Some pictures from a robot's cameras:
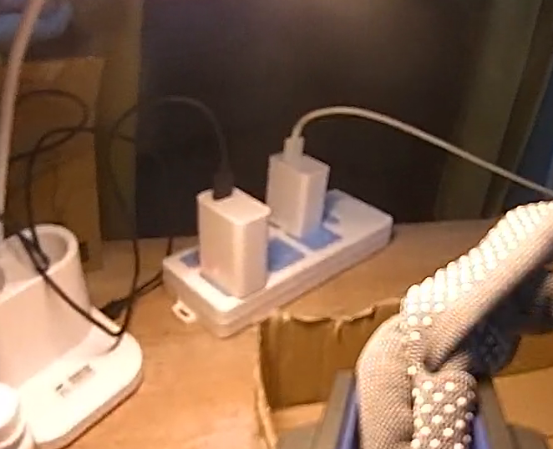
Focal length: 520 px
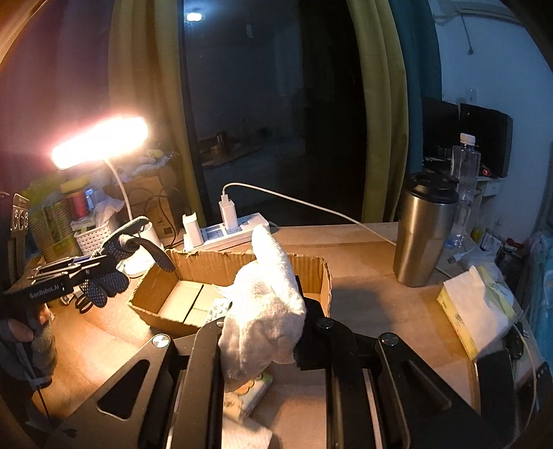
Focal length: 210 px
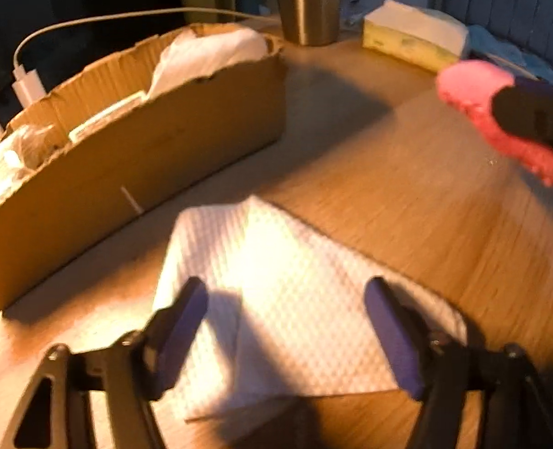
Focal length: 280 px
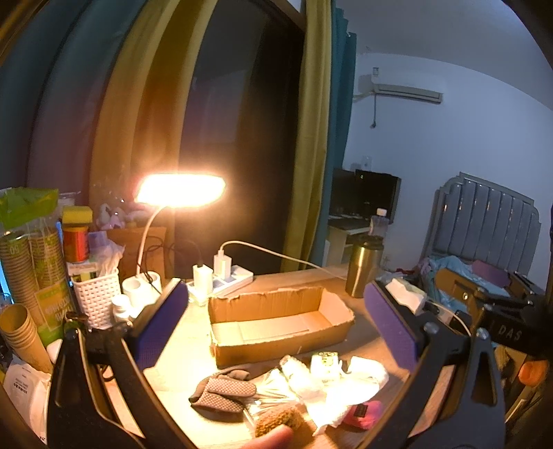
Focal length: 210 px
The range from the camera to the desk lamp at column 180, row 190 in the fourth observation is 25.7 centimetres.
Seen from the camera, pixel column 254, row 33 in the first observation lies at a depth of 67.3 centimetres.
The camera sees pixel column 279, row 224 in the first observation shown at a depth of 40.5 centimetres.
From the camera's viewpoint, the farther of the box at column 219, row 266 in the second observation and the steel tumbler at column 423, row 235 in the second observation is the box.
